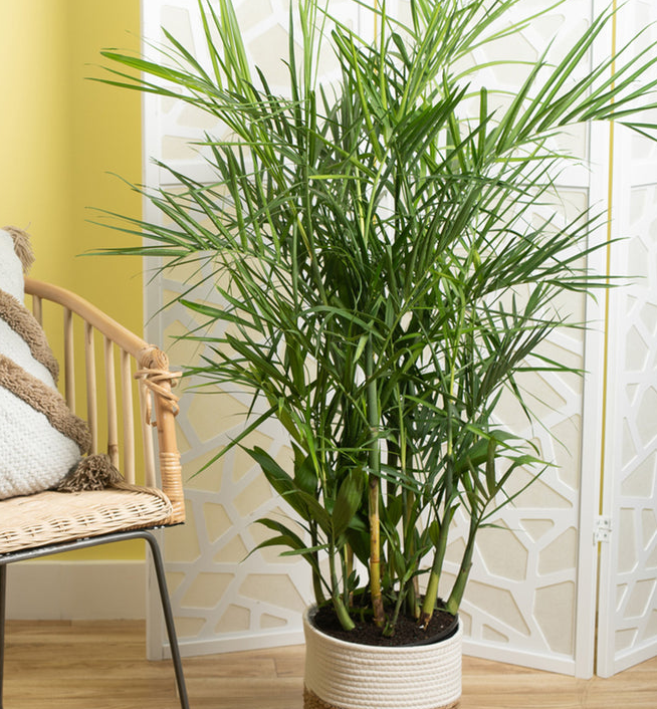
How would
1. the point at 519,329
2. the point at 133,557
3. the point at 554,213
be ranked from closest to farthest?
the point at 519,329 → the point at 554,213 → the point at 133,557

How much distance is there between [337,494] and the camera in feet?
5.92

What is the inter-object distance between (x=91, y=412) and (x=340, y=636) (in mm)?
579

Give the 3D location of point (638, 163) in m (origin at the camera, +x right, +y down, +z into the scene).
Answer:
(0.61, -0.38, 2.14)

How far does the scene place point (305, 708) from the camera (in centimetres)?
188

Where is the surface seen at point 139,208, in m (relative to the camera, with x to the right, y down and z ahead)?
(-0.43, -0.33, 2.45)

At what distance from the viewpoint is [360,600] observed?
1.95 m

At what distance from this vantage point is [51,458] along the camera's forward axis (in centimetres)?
172

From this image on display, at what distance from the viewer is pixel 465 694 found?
2145 millimetres

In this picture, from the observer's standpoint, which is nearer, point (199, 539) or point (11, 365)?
point (11, 365)

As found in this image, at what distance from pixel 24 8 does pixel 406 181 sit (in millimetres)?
1187

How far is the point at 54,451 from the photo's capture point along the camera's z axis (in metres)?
1.73

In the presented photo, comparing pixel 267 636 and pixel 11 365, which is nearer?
pixel 11 365

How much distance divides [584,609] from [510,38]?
3.78ft

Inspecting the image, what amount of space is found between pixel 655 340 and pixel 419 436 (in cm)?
70

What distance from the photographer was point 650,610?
2.31 meters

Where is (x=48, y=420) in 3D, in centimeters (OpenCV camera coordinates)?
(-45, 10, 173)

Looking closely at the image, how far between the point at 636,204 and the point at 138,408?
1.22 meters

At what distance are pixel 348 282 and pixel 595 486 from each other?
76 cm

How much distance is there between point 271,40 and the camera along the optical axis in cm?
218

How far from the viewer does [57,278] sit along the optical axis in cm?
248

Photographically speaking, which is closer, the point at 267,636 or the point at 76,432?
the point at 76,432

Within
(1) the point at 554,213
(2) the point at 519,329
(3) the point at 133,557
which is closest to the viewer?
(2) the point at 519,329
